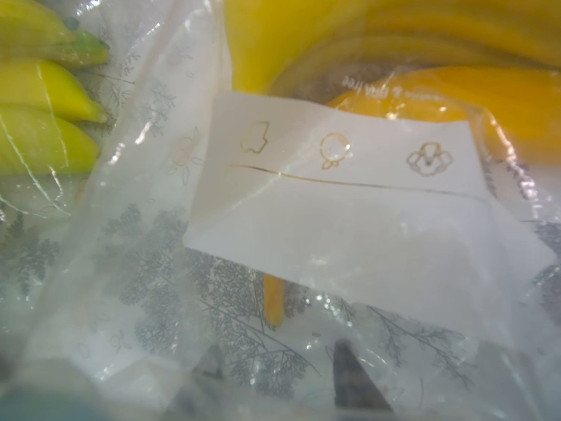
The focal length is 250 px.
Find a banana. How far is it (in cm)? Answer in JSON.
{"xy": [37, 84], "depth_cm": 12.8}
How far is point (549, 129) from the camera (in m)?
0.099
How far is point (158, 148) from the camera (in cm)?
14.5
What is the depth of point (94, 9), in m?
0.162
